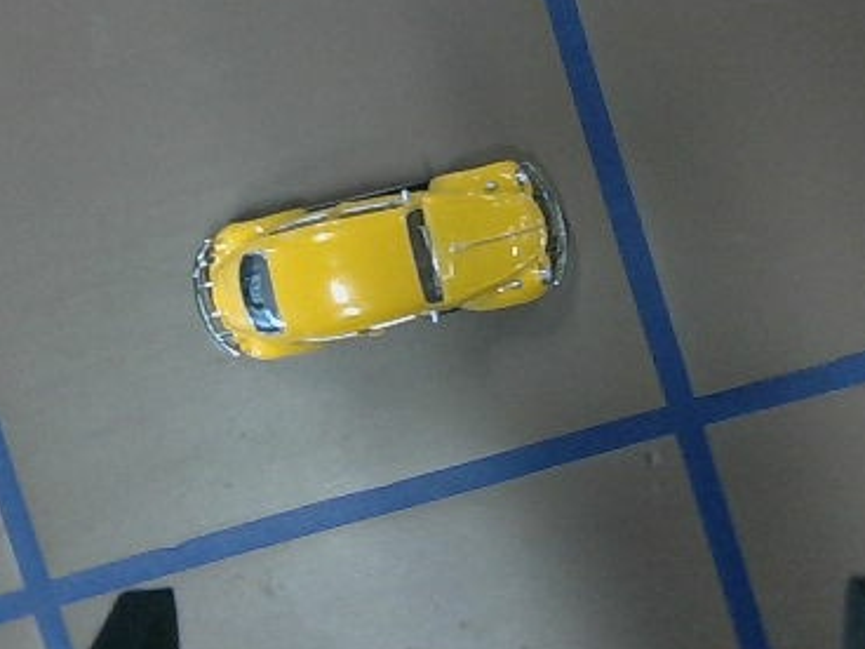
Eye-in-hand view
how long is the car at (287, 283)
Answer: 13.3 cm
